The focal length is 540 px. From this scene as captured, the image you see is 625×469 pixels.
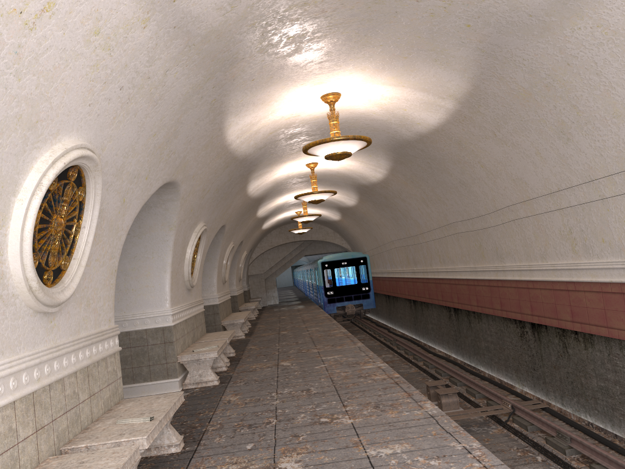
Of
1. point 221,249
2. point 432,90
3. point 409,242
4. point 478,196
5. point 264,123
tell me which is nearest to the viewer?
point 432,90

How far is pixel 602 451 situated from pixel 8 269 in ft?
19.9

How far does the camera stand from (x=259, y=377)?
27.4ft

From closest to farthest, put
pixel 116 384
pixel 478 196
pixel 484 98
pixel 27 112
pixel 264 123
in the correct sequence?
1. pixel 27 112
2. pixel 116 384
3. pixel 484 98
4. pixel 264 123
5. pixel 478 196

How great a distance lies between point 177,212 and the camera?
25.2 ft

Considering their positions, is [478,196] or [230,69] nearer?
[230,69]

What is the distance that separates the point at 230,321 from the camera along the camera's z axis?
14.2 m

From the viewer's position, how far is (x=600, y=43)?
478cm

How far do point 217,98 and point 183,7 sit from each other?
6.71 feet

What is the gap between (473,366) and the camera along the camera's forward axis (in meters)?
11.8

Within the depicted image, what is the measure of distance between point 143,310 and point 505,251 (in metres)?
6.01

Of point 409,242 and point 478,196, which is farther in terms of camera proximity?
point 409,242

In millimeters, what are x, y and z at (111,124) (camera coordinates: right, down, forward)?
(-1565, -857, 4212)

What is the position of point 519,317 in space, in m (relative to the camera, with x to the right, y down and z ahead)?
(3.48, 1.39, 9.08)

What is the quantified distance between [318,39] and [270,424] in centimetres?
410

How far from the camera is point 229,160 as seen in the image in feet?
28.5

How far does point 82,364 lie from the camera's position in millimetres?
4405

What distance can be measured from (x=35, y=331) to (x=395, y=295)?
16111 mm

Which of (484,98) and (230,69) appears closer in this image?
(230,69)

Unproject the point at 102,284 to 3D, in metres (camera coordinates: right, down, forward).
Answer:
(-1.96, 0.47, 5.05)

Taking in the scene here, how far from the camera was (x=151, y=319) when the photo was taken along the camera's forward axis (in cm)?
810

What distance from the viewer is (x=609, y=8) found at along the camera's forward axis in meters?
4.38

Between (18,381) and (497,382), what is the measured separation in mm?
8755
